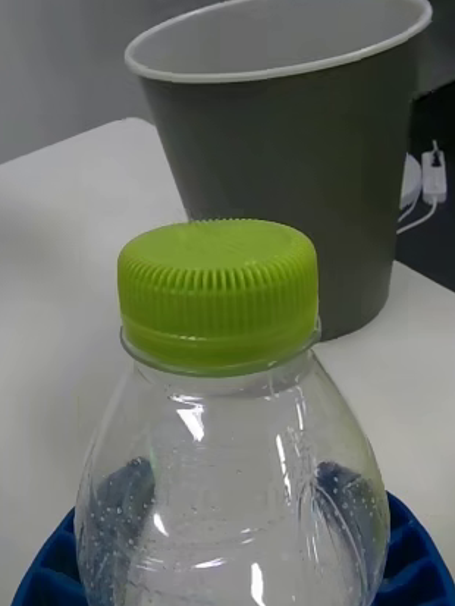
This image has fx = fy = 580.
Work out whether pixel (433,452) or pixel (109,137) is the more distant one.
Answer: pixel (109,137)
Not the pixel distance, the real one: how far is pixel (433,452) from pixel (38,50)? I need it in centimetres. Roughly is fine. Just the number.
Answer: 164
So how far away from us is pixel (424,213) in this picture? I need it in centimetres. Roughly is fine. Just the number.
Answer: 191
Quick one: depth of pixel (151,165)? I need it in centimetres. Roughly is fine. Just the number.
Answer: 80
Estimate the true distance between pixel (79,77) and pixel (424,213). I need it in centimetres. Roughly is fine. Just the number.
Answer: 118
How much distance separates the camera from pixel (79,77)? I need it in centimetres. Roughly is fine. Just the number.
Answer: 173
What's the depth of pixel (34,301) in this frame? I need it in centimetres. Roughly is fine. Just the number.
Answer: 59
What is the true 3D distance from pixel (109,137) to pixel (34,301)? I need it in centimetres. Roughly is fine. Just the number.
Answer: 41
